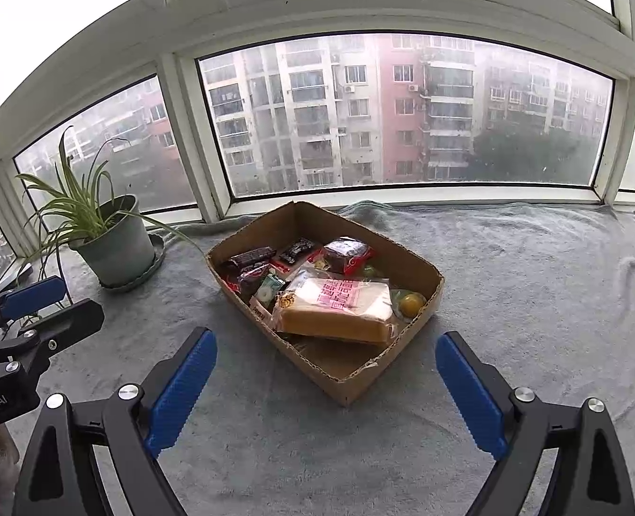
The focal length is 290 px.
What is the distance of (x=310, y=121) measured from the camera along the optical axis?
449 millimetres

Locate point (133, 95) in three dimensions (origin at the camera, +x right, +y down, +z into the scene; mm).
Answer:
(-346, -301, 402)

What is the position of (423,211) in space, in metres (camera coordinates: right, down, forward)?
(0.187, -0.082, 0.486)

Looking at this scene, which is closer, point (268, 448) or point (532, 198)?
point (268, 448)

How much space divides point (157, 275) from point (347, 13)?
1.631ft

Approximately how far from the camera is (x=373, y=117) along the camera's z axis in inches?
17.25

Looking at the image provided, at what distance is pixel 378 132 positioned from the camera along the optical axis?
0.456 m

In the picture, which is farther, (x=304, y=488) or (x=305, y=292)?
(x=305, y=292)

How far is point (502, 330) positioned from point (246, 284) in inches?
12.54

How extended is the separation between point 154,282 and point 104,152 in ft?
1.078

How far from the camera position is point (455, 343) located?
96mm

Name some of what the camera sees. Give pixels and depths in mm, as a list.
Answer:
- grey cloth (559, 294): 303 mm
- shallow cardboard box (360, 379): 234 mm
- potted spider plant (114, 247): 377 mm
- round dark red pack (346, 251): 350 mm

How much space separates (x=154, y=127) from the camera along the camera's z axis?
45.1 centimetres

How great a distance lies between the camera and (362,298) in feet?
0.941

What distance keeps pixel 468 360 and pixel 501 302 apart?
0.975 ft

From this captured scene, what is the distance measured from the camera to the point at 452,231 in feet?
1.431

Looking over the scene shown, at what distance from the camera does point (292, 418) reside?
25.4 centimetres

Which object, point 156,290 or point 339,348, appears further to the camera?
point 156,290
